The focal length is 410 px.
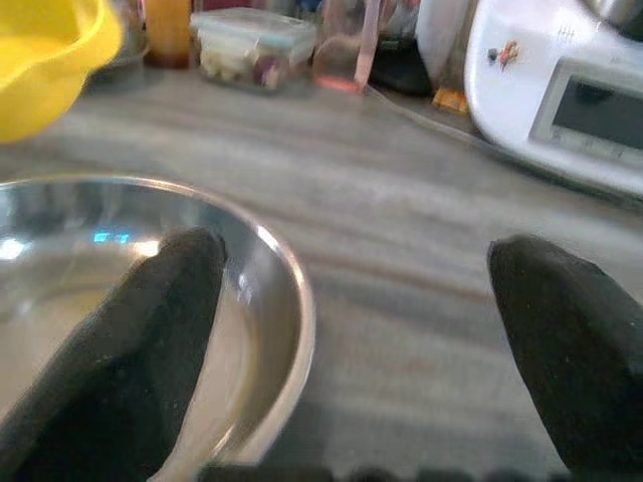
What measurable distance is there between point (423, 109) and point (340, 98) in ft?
0.349

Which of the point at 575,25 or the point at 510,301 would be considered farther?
the point at 575,25

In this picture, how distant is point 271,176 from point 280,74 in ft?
0.652

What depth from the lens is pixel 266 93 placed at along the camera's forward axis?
43.3 cm

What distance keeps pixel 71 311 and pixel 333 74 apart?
1.425ft

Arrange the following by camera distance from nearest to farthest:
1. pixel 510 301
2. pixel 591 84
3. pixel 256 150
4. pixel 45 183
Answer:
pixel 510 301 → pixel 45 183 → pixel 256 150 → pixel 591 84

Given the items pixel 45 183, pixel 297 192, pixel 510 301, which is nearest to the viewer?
pixel 510 301

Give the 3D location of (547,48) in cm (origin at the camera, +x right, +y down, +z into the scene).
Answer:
(20.7, -17.0, 37.1)

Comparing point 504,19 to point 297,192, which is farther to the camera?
point 504,19

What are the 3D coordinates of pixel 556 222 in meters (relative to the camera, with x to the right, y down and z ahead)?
(0.177, -0.009, 0.305)

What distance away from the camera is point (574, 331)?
69 mm

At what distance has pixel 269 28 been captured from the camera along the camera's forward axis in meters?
0.425

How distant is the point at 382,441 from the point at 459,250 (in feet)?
0.457

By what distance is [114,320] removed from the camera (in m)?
0.060

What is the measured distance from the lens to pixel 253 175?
0.275 m

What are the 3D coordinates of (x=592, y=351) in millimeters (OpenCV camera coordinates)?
(44, 19, 65)

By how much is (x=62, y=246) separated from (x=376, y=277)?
5.58 inches

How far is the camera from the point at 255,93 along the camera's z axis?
42.7 cm

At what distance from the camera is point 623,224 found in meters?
0.325

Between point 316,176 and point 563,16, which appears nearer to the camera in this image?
point 316,176

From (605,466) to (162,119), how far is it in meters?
0.335

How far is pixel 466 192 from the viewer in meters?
0.319

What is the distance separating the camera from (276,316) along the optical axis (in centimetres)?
14.8
